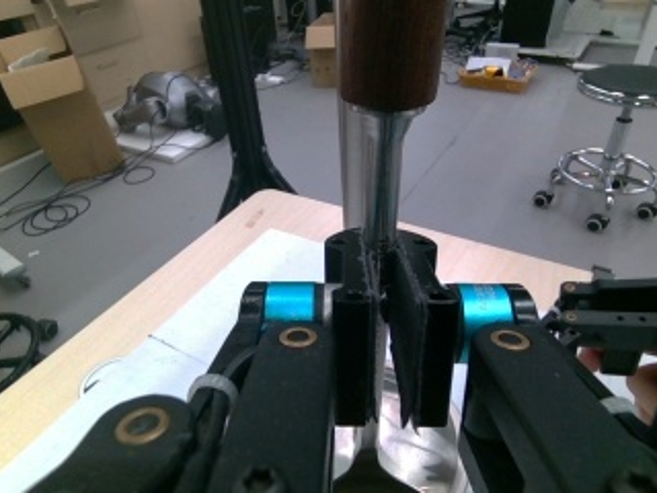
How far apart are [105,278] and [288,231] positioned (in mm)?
1173

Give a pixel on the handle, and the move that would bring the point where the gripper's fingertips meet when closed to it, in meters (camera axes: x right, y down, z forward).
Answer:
(393,48), offset (0.001, -0.043, -0.034)

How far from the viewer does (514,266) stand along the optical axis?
490 mm

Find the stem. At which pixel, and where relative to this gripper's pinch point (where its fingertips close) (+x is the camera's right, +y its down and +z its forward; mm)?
(374, 185), offset (-1, -20, -19)

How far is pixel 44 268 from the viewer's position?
1574mm

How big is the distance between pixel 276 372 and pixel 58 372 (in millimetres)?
446

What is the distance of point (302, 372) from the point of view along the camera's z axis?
0.062m

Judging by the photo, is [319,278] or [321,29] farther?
[321,29]

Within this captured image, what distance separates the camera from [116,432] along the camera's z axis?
0.177ft

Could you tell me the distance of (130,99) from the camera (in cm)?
238.1

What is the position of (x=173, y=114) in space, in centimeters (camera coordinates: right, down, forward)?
(-79.0, -67.5, 227.4)

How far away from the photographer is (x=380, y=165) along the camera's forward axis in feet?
0.300

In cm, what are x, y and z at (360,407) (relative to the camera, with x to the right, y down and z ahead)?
(0.6, 3.0, 8.3)

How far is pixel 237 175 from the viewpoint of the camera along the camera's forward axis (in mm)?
1354

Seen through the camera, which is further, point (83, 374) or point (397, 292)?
point (83, 374)

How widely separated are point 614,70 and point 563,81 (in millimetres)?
1418

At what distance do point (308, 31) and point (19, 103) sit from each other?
5.232ft

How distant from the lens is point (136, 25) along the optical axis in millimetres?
2609

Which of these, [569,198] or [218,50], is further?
[569,198]
